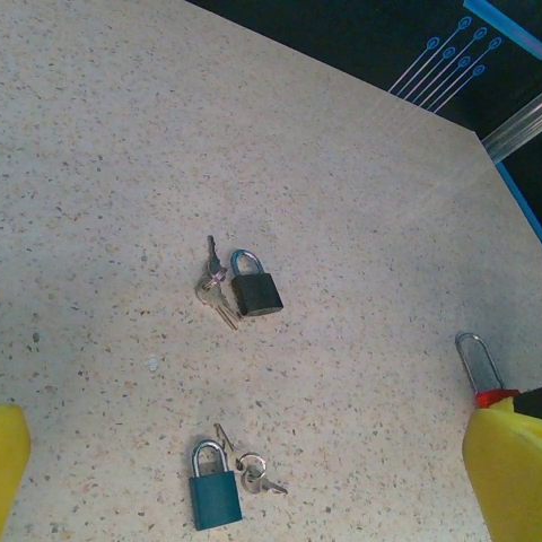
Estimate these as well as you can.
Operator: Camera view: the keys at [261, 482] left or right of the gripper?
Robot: right
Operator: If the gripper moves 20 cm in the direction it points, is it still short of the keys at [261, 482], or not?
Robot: no
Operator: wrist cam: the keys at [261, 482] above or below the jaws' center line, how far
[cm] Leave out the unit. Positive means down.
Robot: 14.8
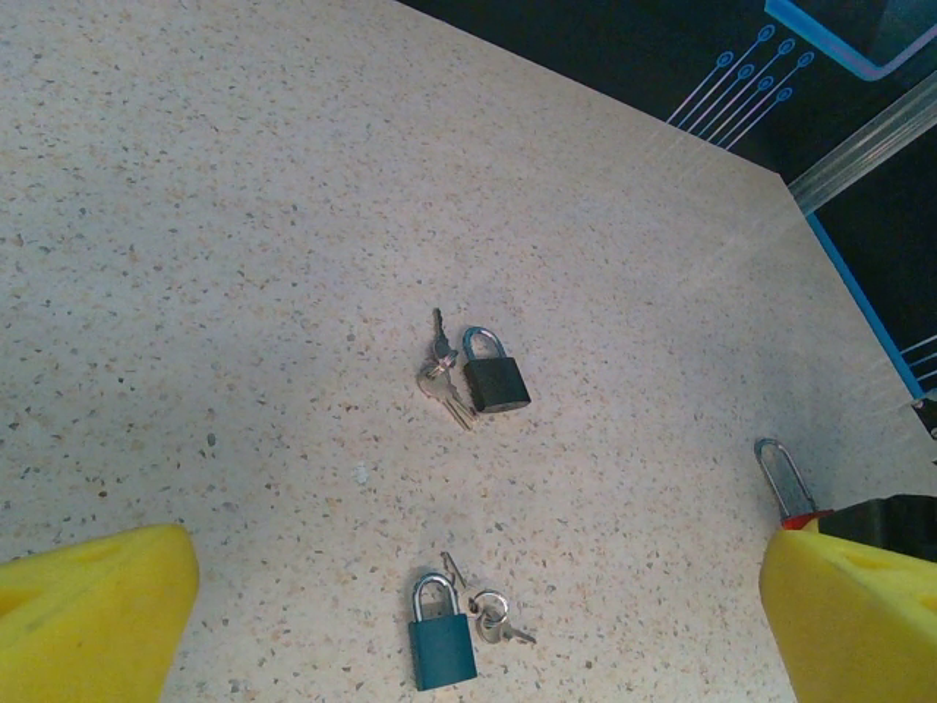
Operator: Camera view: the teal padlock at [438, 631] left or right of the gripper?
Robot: left
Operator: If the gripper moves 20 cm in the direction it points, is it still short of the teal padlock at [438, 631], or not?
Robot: no
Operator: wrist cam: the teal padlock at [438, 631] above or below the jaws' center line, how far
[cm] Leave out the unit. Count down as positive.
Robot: 12.9
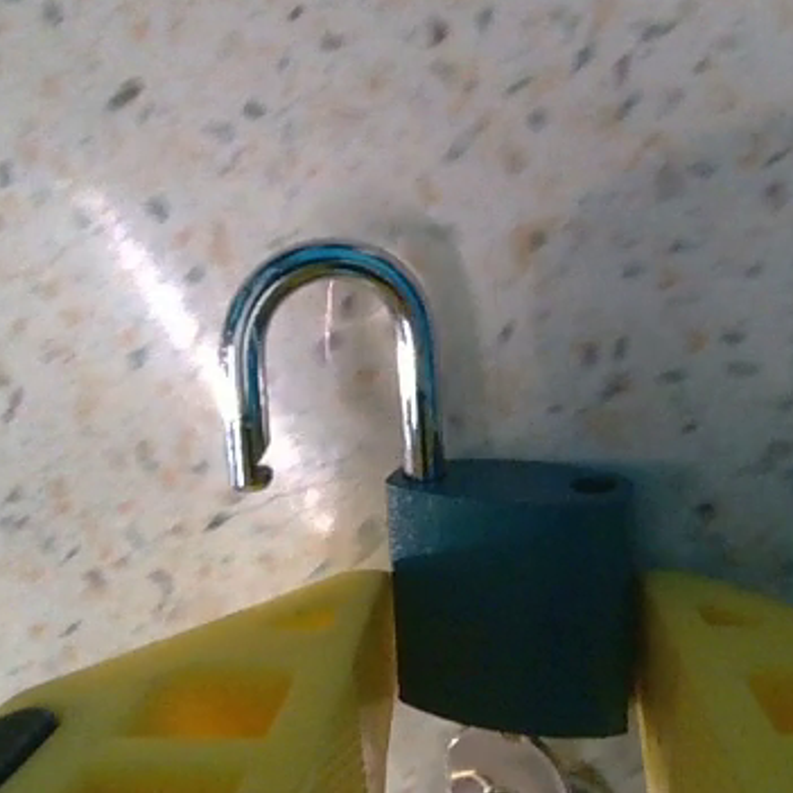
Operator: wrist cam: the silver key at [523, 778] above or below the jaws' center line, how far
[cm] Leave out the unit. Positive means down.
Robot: 1.9
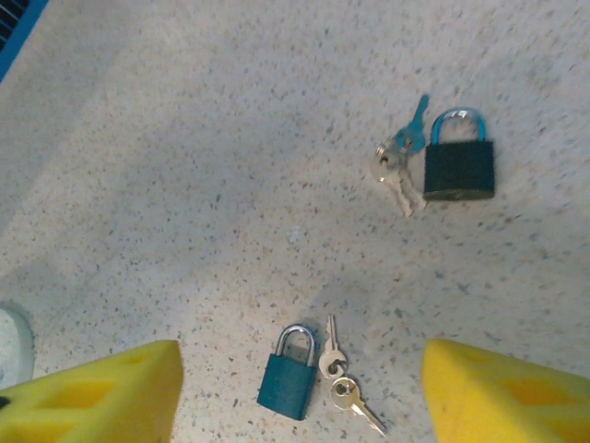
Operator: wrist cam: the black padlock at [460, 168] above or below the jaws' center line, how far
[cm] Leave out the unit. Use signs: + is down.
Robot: -2.0
